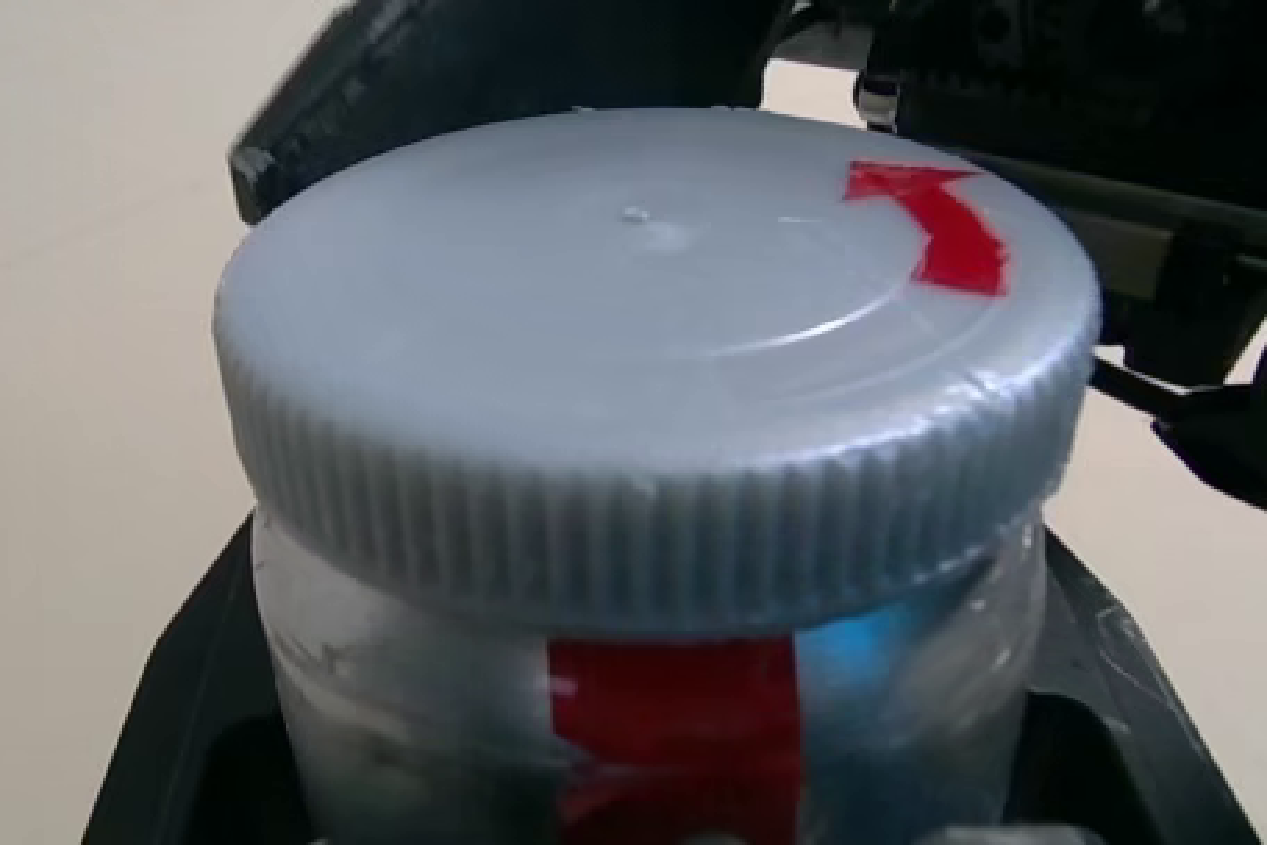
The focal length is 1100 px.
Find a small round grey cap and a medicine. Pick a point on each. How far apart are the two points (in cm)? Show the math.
Small round grey cap: pixel (654, 371), depth ≈ 6.3 cm
Medicine: pixel (654, 426), depth ≈ 5.9 cm
Difference in the image plane ≈ 0.3 cm
Depth difference = 6.3 - 5.9 = 0.4 cm
Total distance = √(difference in the image plane² + depth difference²) = √(0.3² + 0.4²) = 0.5 cm
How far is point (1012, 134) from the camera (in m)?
0.13
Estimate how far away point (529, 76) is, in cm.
11.3
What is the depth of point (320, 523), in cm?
6.7
